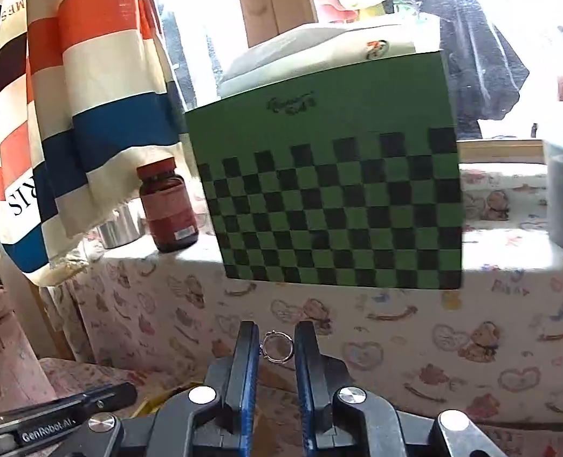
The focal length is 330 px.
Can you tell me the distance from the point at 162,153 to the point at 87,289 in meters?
0.280

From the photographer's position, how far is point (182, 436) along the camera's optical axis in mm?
61

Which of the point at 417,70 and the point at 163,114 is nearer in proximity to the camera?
the point at 417,70

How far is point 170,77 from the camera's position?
0.342 m

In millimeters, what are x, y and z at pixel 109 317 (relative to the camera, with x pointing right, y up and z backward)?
(-273, -139, -461)

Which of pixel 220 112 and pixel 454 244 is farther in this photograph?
pixel 220 112

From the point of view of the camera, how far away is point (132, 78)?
0.977 feet

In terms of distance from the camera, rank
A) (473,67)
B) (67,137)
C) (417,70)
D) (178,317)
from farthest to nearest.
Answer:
(473,67) > (178,317) > (67,137) > (417,70)

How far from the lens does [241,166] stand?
21.3cm

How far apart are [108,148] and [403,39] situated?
0.977ft

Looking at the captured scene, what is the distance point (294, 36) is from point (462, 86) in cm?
54.8

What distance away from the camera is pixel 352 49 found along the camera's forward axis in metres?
0.186

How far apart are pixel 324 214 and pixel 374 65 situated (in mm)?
91

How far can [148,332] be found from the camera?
0.402m

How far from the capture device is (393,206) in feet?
0.575

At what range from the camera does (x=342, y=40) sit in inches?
7.35

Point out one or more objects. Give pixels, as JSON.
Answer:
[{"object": "small silver ring", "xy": [275, 347]}]

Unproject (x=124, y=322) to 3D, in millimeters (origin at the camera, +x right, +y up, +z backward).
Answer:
(-229, -136, -433)
